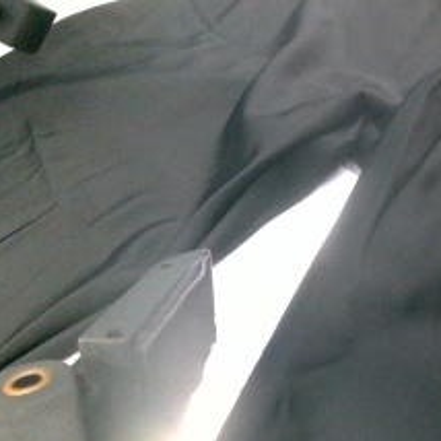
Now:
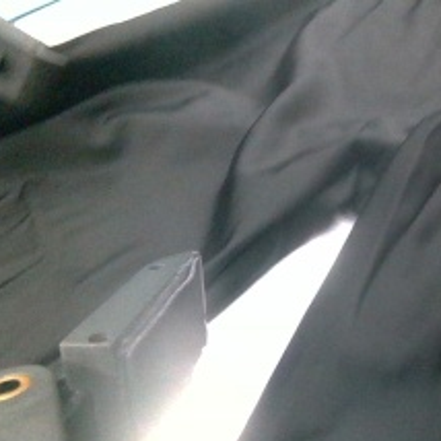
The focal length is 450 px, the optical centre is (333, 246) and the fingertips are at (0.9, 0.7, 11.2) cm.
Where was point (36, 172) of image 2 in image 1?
[43, 125]
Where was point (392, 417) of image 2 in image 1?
[397, 347]
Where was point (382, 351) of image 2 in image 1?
[388, 288]
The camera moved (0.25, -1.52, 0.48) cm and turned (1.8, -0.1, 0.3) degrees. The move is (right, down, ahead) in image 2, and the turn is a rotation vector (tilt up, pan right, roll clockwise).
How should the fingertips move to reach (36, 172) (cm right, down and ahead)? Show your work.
Same point in image 1: (43, 125)
Lens distortion: small
With the camera's turn undone = (43, 125) rotated by (-1.8, 0.1, -0.3) degrees = (46, 142)
Shift in y = 142 - 172 = -30 px
Pixels from centre = 142 - 246 = -104 px
Depth = (focal length * move down - pixels from centre * move ahead) / shift = (450 * (-1.52) - (-104) * 0.48) / (-30) = (-684 - (-49.92)) / (-30) = -634.08 / (-30) = 21.1 cm
Right of the camera ≈ -14.1 cm
Down from the camera ≈ -3.5 cm
Offset = (right, down, depth) - fingertips = (-14.1, -3.5, 21.1) - (0.9, 0.7, 11.2) = (-15.0, -4.2, 9.9) cm
If I closed now, would that point be between the fingertips? no
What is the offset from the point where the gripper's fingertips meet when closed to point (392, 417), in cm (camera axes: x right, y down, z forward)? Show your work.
Same point in image 1: (397, 347)
Lens distortion: small
With the camera's turn undone = (397, 347) rotated by (-1.8, 0.1, -0.3) degrees = (399, 362)
Shift in y = 362 - 417 = -55 px
Pixels from centre = 362 - 246 = 116 px
Depth = (focal length * move down - pixels from centre * move ahead) / shift = (450 * (-1.52) - 116 * 0.48) / (-55) = (-684 - 55.68) / (-55) = -739.68 / (-55) = 13.4 cm
Right of the camera = (x - centre x) * depth / focal length = (392 - 333) * 13.4 / 450 = 1.8 cm
Down from the camera = (y - centre y) * depth / focal length = (417 - 246) * 13.4 / 450 = 5.1 cm
Offset = (right, down, depth) - fingertips = (1.8, 5.1, 13.4) - (0.9, 0.7, 11.2) = (0.9, 4.4, 2.2) cm
If I closed now, would that point be between the fingertips? no
